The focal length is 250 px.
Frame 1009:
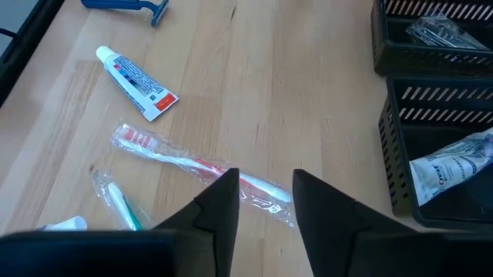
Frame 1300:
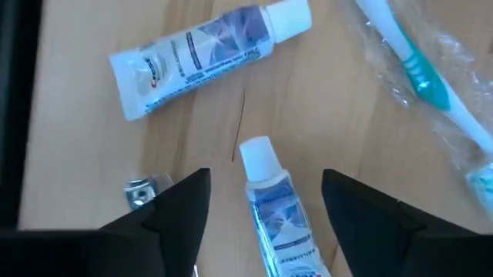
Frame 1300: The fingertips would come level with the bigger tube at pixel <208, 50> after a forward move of 2.4 cm.
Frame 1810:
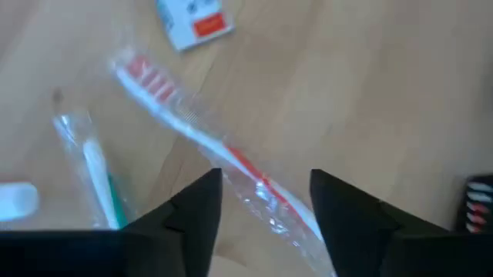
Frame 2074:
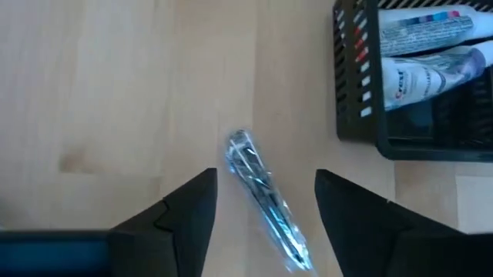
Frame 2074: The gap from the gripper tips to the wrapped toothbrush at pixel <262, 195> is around 1.7 cm.
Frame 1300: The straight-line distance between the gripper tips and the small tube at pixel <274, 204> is 1.6 cm.
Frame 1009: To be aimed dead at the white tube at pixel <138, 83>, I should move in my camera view up.
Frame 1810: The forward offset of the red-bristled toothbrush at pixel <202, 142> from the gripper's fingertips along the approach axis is 3.6 cm.
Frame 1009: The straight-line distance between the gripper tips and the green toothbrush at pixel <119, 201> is 14.8 cm.
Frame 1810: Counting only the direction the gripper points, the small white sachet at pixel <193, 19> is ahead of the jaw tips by 5.8 cm.
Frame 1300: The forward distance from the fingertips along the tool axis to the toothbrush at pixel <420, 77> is 2.3 cm.
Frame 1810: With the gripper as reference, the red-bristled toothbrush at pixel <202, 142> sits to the left.
